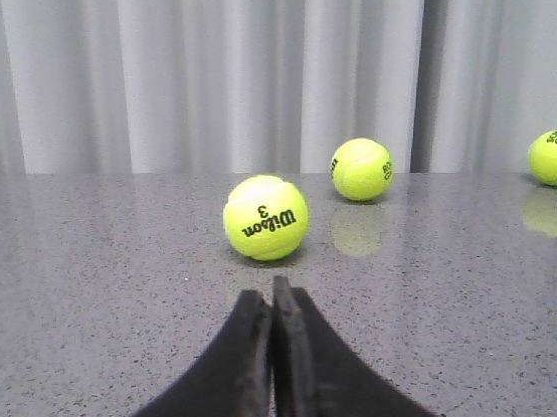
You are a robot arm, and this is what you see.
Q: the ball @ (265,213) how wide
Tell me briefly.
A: About 6.5cm.
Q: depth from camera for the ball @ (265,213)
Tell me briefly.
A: 36.5cm, roughly.
